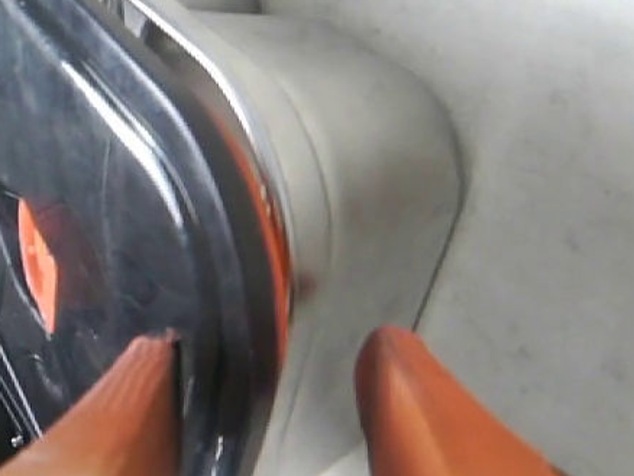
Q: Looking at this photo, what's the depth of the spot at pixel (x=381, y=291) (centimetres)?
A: About 15.7 cm.
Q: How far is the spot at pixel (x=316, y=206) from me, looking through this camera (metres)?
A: About 0.121 m.
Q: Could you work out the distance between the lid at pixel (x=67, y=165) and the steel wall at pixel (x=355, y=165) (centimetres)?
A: About 5.9 cm.
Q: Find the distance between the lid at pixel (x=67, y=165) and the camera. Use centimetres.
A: About 14.1 cm.
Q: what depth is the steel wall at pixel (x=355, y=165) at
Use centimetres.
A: About 12.9 cm.
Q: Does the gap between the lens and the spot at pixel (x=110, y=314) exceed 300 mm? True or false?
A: False.
